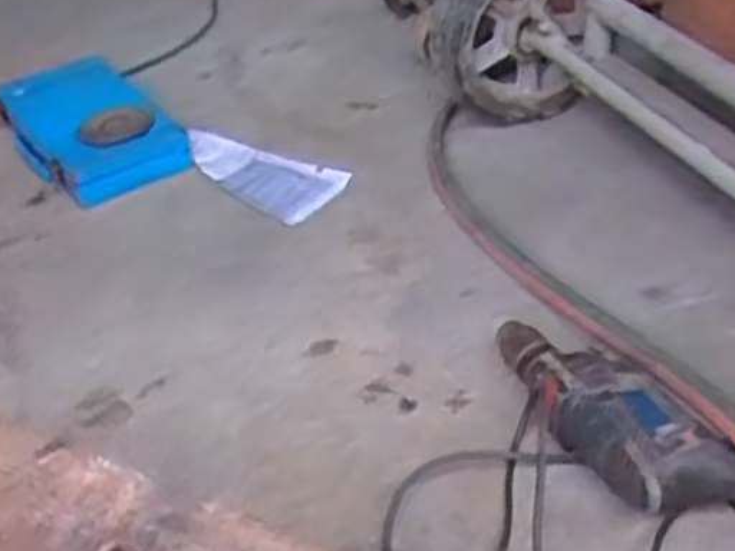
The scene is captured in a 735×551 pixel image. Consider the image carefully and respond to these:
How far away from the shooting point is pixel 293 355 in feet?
3.385

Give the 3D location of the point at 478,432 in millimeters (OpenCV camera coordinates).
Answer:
(95, 134, 903)

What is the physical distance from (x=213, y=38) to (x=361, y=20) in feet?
0.775

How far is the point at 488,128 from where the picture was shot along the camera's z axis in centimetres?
131.6

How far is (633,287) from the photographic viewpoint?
109.6cm

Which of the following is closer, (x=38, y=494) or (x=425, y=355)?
(x=38, y=494)

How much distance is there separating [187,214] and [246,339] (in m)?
0.265

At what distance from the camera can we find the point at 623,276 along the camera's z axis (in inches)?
43.54

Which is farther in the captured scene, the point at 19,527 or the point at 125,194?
the point at 125,194

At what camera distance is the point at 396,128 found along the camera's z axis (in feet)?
4.471

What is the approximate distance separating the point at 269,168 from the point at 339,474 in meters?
0.527

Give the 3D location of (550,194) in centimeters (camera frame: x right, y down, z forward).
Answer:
(20.6, -9.1, 119.1)

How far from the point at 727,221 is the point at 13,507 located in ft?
2.562

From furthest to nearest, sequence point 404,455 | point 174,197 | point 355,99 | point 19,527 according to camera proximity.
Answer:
point 355,99
point 174,197
point 404,455
point 19,527

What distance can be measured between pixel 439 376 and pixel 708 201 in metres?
0.400

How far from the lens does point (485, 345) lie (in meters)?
0.991

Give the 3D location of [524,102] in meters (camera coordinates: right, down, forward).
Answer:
(0.201, -0.221, 1.357)

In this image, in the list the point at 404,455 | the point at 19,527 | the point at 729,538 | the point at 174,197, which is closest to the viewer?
the point at 19,527

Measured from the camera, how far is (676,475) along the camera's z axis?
2.542 feet

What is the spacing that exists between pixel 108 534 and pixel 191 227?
619mm

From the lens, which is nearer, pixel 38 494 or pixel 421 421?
pixel 38 494

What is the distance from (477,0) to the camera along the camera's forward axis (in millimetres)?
1248

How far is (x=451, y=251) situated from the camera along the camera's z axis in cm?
113.7
